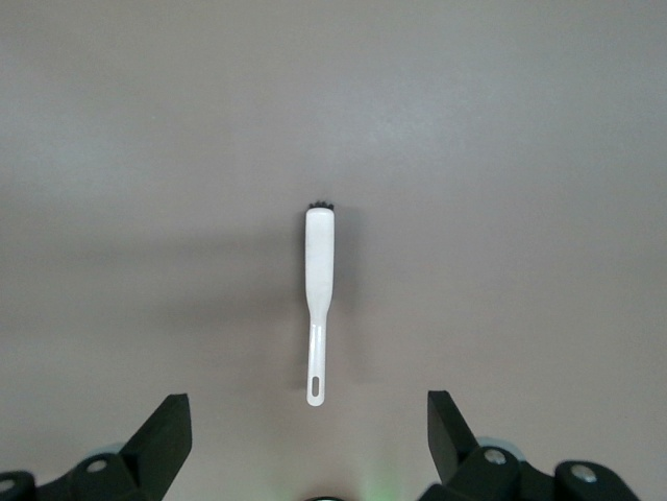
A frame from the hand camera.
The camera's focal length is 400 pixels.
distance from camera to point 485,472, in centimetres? 9.8 centimetres.
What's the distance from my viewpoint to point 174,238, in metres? 0.603 metres.
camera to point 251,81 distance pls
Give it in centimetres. 55.6 centimetres.
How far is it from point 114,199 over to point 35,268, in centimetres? 17.1 centimetres.
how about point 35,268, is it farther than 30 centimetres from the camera Yes.
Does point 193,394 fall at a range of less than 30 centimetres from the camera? No.
